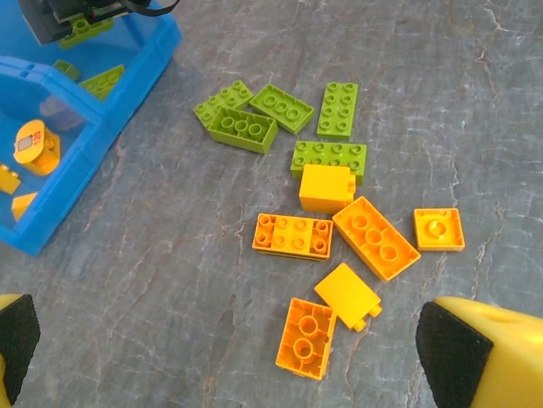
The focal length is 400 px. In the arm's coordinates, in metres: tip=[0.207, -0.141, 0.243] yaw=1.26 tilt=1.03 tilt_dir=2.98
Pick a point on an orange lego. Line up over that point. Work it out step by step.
Orange lego: pixel (382, 247)
Where the gripper would land: (308, 378)
Error right in the image: about 0.065 m
Error up in the image: about 0.088 m
Image right, in the arm's axes = (cos(yaw), sin(yaw)) = (cos(1.26), sin(1.26)) = (0.306, 0.952)
Image up, in the arm's axes = (-sin(yaw), cos(yaw)) = (-0.952, 0.306)
Move = error right * image right + error up * image up = 0.065 * (0.306, 0.952) + 0.088 * (-0.952, 0.306) = (-0.064, 0.089) m
New position = tip + move = (0.207, -0.141) + (-0.064, 0.089) = (0.143, -0.052) m
Distance to move = sqrt((-0.064)^2 + 0.089^2) = 0.110 m
Already lined up (within 0.02 m)? 0.110 >= 0.02, so no
